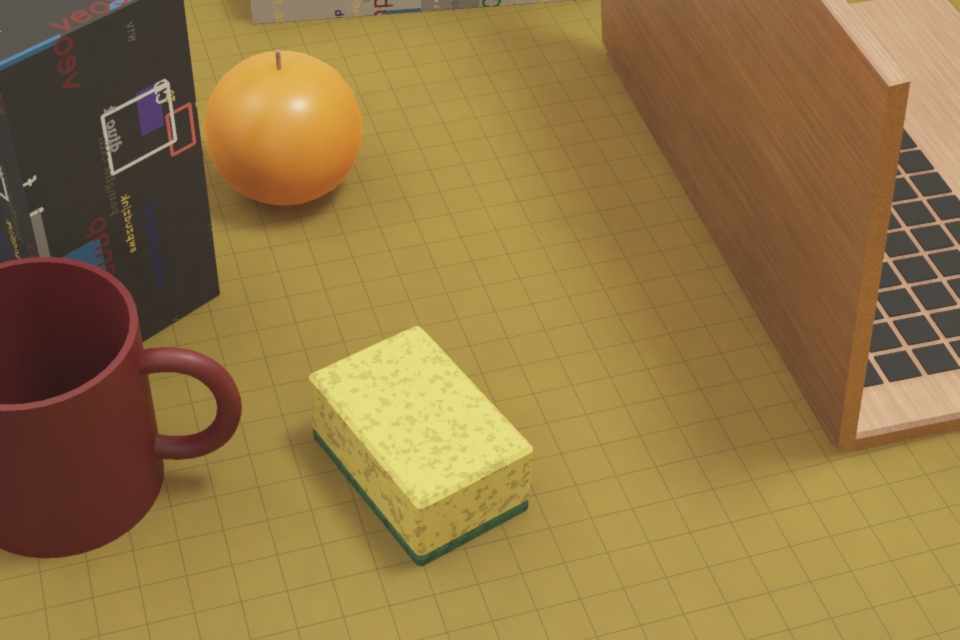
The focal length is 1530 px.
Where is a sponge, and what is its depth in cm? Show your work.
Pixel: (420, 444)
Edge pixels: (352, 355), (492, 528)
Apparent size = sqrt((492 - 352)^2 + (528 - 355)^2) = 223 px
True size ≈ 9.3 cm
Distance from the camera = focal length * true size / apparent size = 1530 * 9.3 / 223 = 63.8 cm
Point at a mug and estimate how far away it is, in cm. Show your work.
Pixel: (96, 429)
Edge pixels: (120, 536), (121, 283)
Apparent size = sqrt((121 - 120)^2 + (536 - 283)^2) = 253 px
True size ≈ 10.4 cm
Distance from the camera = focal length * true size / apparent size = 1530 * 10.4 / 253 = 62.9 cm
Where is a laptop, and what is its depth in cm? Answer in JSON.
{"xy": [820, 184], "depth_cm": 60.5}
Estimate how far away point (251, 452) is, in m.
0.659
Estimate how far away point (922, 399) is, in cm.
67.6
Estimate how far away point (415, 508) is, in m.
0.593
